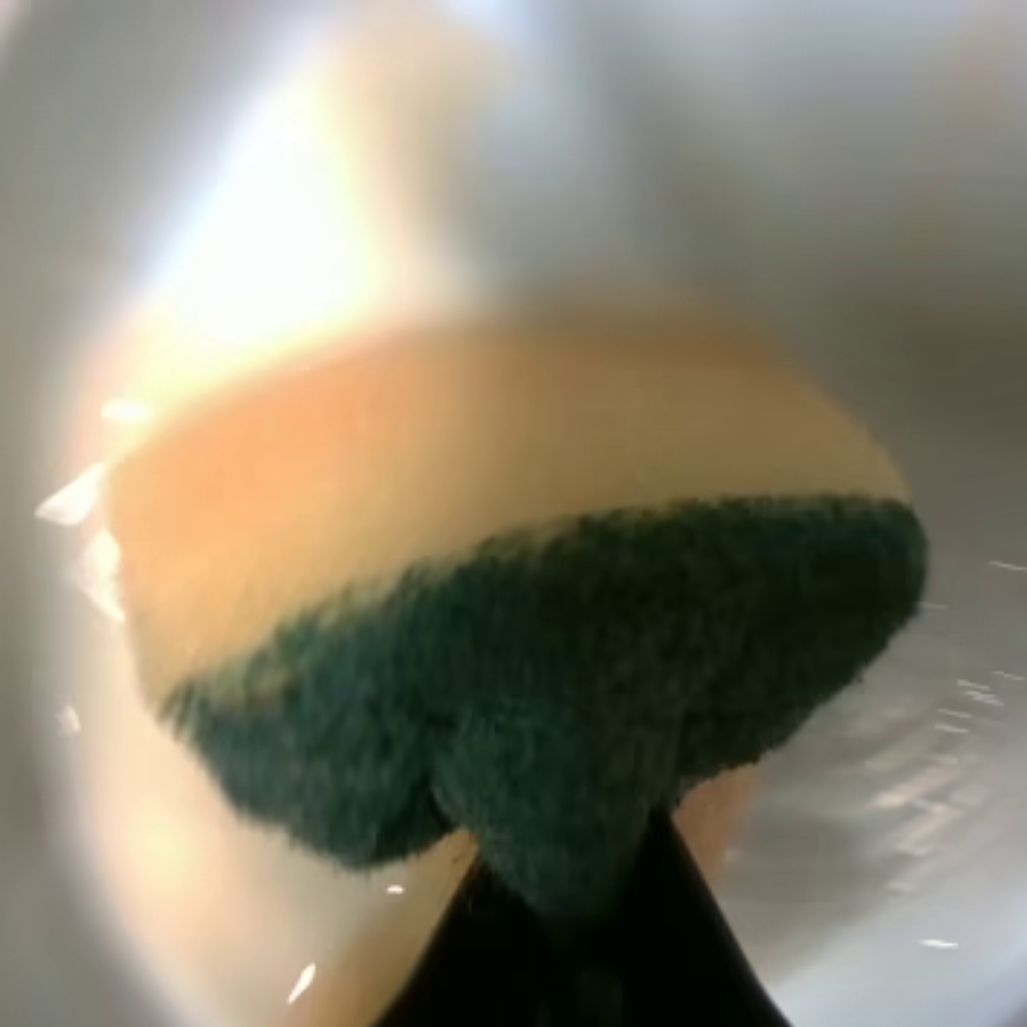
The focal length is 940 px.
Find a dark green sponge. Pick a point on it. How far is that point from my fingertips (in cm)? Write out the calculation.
Where the fingertips would meet: at (579, 856), depth ≈ 9.5 cm
Dark green sponge: at (507, 698), depth ≈ 8.3 cm
Ahead = object depth − fingertip depth = 8.3 − 9.5 = -1.2 cm
Right of the fingertips ≈ -0.6 cm
Down from the fingertips ≈ -1.8 cm
Total distance = √(ahead² + right² + down²) = √((-1.2)² + (-0.6)² + (-1.8)²) = 2.2 cm
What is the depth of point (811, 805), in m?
0.109
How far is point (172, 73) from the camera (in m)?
0.068
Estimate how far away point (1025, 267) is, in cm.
8.9
